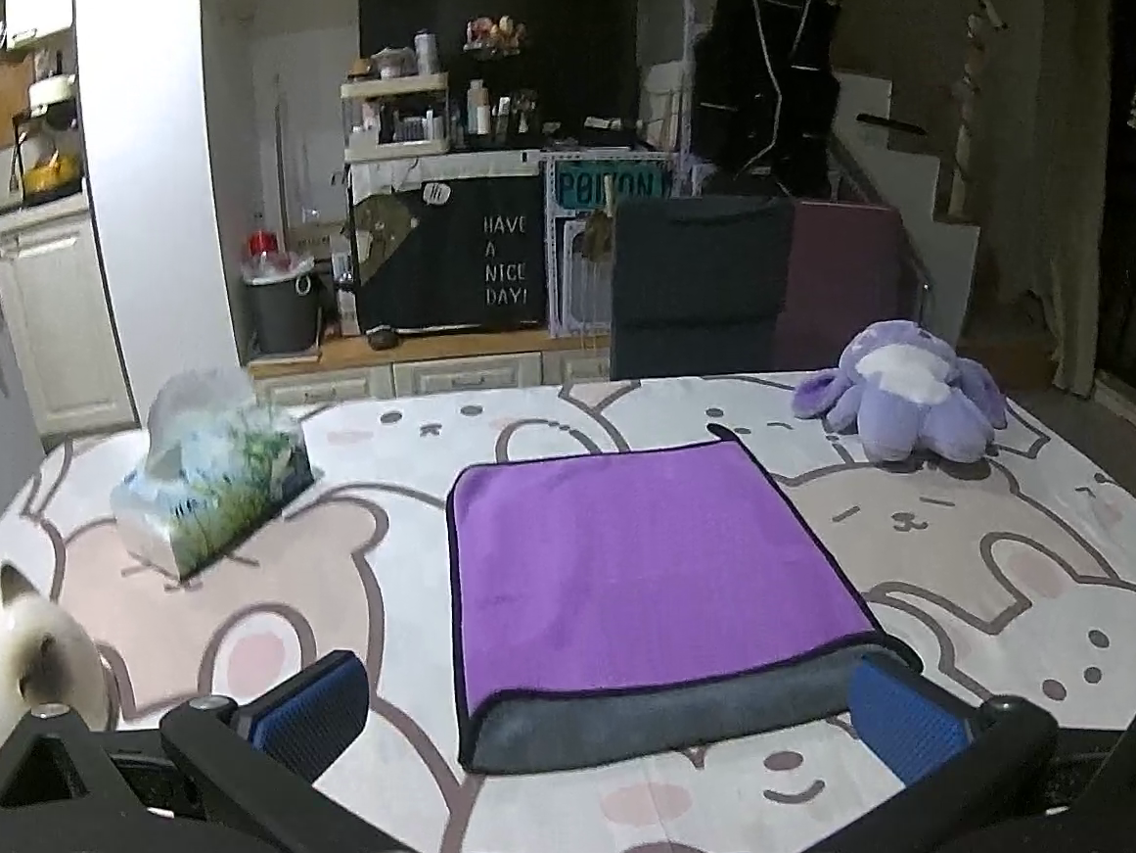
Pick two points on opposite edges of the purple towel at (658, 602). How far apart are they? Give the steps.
Real span ≈ 29.6 cm
Edge pixels: (455, 624), (847, 582)
Span in the image = √((847 − 455)² + (624 − 582)²) = 394 px
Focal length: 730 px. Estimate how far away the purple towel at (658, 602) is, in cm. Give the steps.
Distance from the camera = focal length × real span ÷ span in the image = 730 × 29.6 ÷ 394 = 54.8 cm
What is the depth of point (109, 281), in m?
1.896
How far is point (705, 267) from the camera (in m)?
1.420
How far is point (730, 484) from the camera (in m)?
0.661
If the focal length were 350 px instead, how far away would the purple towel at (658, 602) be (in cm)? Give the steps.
Distance from the camera = focal length × real span ÷ span in the image = 350 × 29.6 ÷ 394 = 26.3 cm
